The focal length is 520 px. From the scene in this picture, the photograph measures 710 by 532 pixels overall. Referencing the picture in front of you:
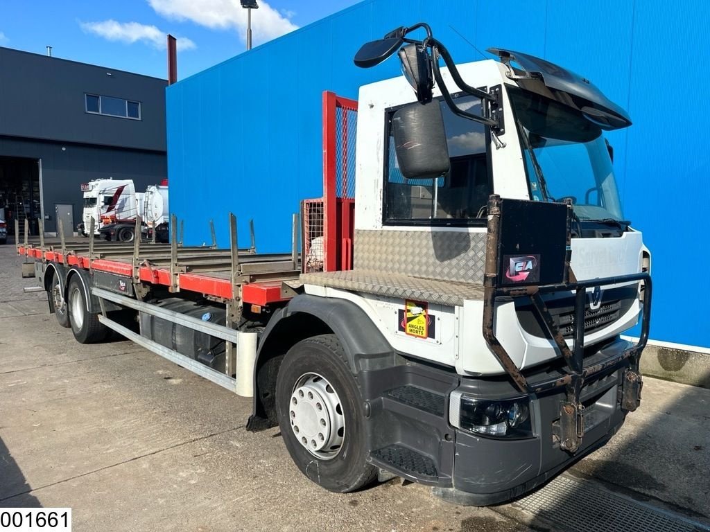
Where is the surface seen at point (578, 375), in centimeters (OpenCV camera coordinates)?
(114, 56, 262)

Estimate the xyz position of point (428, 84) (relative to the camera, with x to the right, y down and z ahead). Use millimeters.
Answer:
(338, -837, 2381)

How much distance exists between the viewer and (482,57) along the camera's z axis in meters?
7.54

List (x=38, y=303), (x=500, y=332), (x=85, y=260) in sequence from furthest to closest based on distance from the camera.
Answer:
1. (x=38, y=303)
2. (x=85, y=260)
3. (x=500, y=332)

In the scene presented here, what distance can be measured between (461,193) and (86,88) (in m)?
33.8

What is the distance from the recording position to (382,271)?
327 centimetres

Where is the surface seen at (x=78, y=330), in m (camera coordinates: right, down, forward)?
(-3.90, 0.92, 7.29)

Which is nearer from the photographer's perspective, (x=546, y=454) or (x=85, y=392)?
(x=546, y=454)

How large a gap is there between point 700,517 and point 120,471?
3891mm

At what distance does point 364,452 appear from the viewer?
294 cm

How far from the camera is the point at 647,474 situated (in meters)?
3.82

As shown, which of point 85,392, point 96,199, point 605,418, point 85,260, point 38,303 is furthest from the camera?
point 96,199

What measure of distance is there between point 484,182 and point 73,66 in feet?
112

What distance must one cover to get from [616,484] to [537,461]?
1.55 m

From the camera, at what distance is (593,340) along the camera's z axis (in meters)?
3.03

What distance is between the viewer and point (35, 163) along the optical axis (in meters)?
34.4

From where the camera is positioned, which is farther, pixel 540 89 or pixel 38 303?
pixel 38 303

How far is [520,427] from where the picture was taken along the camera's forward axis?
2543 mm

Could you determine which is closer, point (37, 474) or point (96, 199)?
point (37, 474)

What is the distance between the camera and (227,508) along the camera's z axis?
3223mm

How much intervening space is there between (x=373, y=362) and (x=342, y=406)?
0.38 m

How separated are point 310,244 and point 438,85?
1796 mm

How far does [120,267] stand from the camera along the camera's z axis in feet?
19.3
